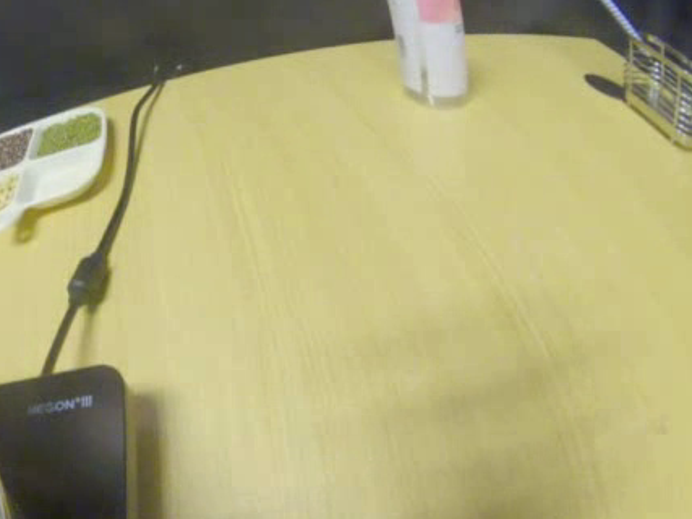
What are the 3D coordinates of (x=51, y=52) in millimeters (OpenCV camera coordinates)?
(-288, -280, 480)

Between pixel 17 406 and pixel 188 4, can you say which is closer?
pixel 17 406

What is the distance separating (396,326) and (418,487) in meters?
0.100

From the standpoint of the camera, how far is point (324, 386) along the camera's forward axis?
26.7cm

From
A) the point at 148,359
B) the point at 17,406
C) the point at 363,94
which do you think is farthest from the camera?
the point at 363,94

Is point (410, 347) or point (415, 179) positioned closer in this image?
point (410, 347)

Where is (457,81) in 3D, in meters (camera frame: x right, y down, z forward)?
(0.118, -0.176, 0.444)

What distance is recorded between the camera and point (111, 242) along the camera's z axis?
346 millimetres

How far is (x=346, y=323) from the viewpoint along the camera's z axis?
29.7cm

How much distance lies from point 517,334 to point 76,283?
0.889 feet

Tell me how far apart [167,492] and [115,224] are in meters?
0.229

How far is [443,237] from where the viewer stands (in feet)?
1.132

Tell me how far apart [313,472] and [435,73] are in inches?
14.59

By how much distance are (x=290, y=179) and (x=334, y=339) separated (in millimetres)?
158

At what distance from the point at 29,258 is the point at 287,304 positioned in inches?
8.01

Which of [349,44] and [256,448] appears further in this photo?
[349,44]

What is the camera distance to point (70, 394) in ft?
0.668

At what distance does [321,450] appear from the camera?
0.241 metres

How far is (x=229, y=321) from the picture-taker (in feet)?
0.972

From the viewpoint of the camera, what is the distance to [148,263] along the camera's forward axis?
33.1 centimetres

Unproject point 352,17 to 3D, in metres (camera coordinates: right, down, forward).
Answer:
(0.045, -0.313, 0.560)

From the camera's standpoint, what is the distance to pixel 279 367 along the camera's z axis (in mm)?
275

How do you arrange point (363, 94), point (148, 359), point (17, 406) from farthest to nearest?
point (363, 94) > point (148, 359) > point (17, 406)
